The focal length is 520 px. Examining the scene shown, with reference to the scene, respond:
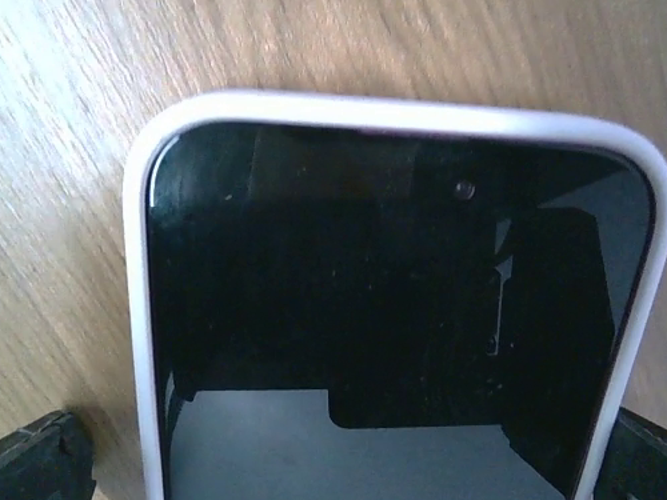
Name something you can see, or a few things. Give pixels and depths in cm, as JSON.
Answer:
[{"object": "white case", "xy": [399, 378], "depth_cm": 8.2}]

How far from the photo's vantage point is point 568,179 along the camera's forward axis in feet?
0.238

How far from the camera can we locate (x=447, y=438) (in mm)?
86

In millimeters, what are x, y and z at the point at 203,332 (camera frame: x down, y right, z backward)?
(13, -20, -79)

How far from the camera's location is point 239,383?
82mm

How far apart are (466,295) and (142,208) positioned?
0.048m

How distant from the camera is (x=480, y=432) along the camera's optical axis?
0.085m

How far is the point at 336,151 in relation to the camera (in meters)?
0.071

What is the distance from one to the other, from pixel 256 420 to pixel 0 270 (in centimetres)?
4.8

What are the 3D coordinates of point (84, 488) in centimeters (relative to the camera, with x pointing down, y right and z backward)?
(4.2, -4.4, -9.2)

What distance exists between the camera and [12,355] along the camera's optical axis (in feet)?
0.291

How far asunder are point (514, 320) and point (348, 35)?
4.8cm

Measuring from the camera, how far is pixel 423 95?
7.5cm

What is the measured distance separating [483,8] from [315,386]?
6.0 cm

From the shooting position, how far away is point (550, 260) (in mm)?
76
